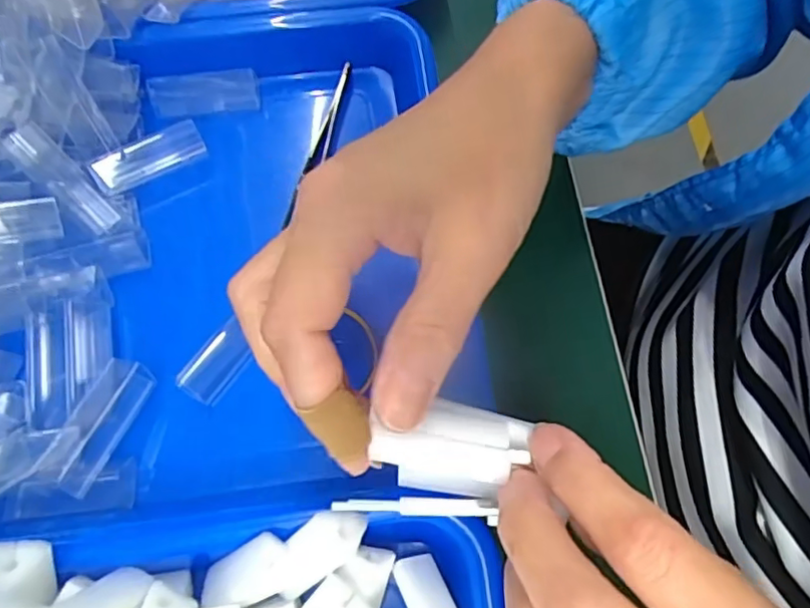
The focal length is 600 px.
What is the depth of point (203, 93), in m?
0.302
